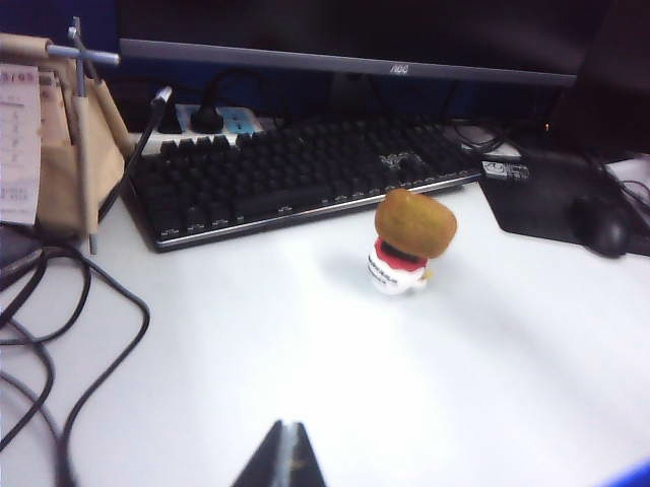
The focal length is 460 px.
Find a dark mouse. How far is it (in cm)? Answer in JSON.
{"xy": [599, 218], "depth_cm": 59.2}
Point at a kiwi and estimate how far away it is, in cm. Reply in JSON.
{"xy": [416, 223], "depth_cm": 38.6}
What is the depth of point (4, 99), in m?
0.32
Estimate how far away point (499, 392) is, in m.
0.38
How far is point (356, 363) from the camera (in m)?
0.38
